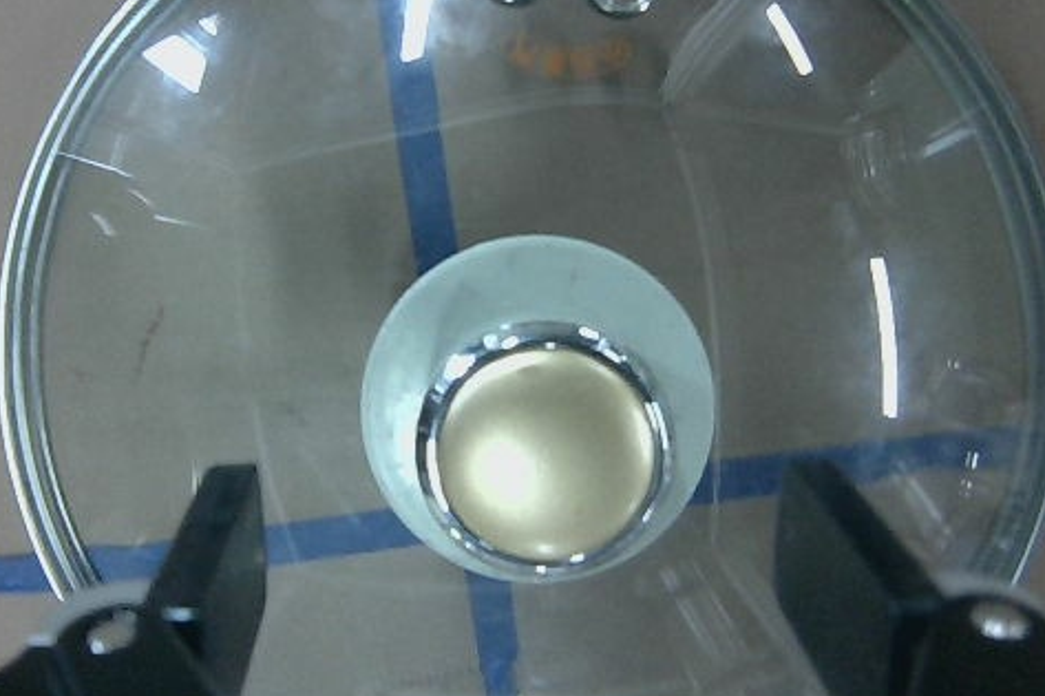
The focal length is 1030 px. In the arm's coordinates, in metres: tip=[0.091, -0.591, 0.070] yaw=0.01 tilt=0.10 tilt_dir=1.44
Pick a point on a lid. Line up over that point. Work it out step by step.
Lid: at (529, 186)
Spot straight below the gripper: (516, 484)
Error right in the picture ≈ 0.007 m
Error up in the picture ≈ 0.047 m
Picture right, in the arm's axes = (cos(yaw), sin(yaw)) = (cos(0.01), sin(0.01)) = (1.000, 0.010)
Picture up, in the arm's axes = (-sin(yaw), cos(yaw)) = (-0.010, 1.000)
Move = error right × picture right + error up × picture up = 0.007 × (1.000, 0.010) + 0.047 × (-0.010, 1.000) = (0.007, 0.047) m
Target = tip + move = (0.091, -0.591) + (0.007, 0.047) = (0.098, -0.544) m
Distance to move = √(0.007² + 0.047²) = 0.048 m
Lined up already (within 0.02 m)? 0.048 ≥ 0.02, so no
